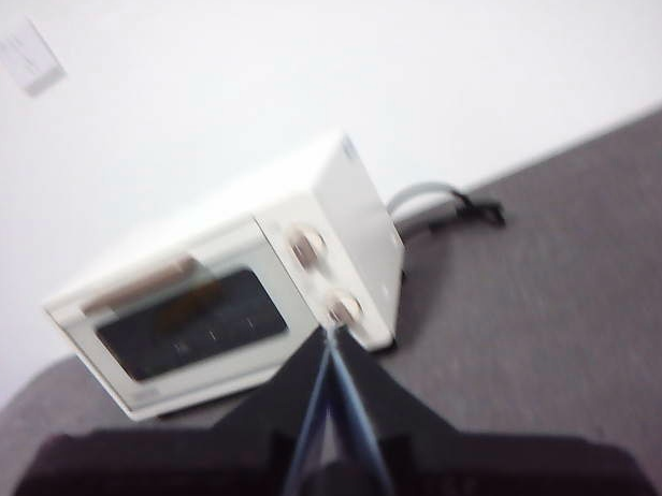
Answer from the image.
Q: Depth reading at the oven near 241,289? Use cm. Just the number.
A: 49.5
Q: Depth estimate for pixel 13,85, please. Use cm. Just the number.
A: 80.9
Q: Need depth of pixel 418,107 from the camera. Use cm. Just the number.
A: 76.9
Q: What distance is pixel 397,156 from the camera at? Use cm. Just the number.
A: 81.2
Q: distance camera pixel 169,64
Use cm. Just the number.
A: 77.3
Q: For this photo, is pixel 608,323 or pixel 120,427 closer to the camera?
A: pixel 608,323
